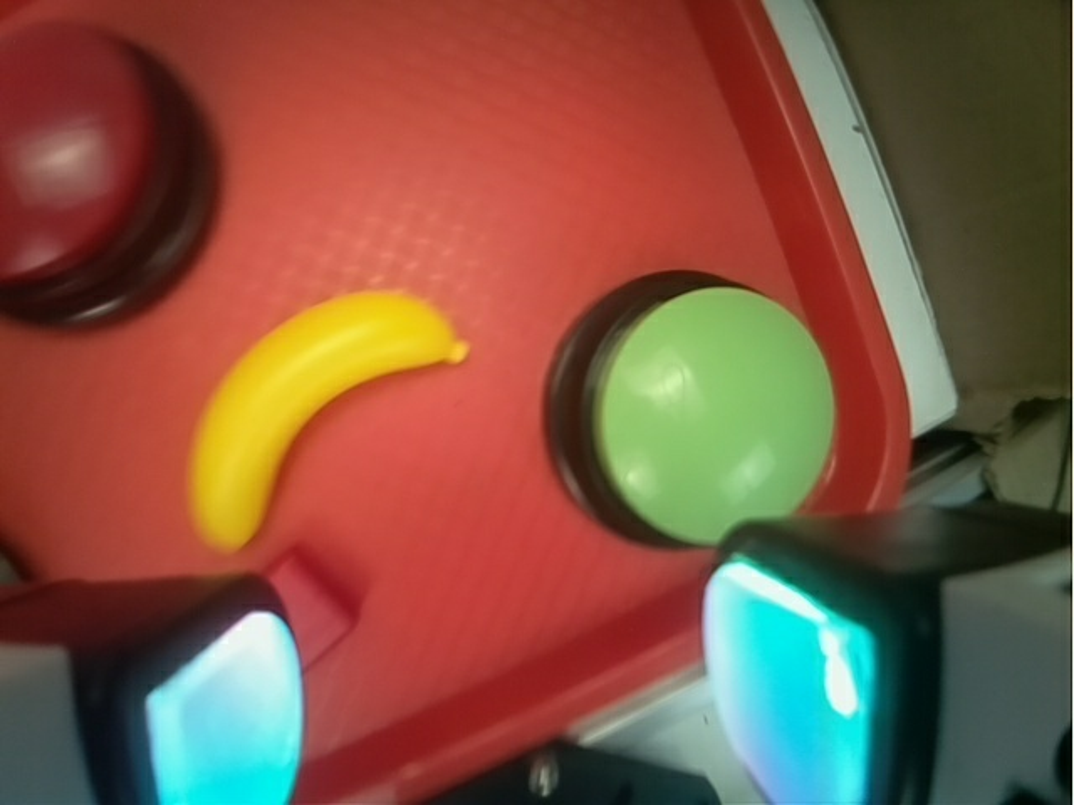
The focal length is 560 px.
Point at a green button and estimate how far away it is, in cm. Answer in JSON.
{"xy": [714, 411], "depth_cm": 14.7}
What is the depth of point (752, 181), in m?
0.185
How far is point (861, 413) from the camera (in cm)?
18.4
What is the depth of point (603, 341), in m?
0.154
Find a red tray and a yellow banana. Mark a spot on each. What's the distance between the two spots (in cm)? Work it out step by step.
Red tray: at (494, 158), depth ~ 16.9 cm
Yellow banana: at (353, 339), depth ~ 14.6 cm
Gap across the image ~ 7.0 cm
Depth gap = 16.9 - 14.6 = 2.3 cm
Distance = sqrt(gap across the image**2 + depth gap**2) = sqrt(7.0**2 + 2.3**2) = 7.4 cm
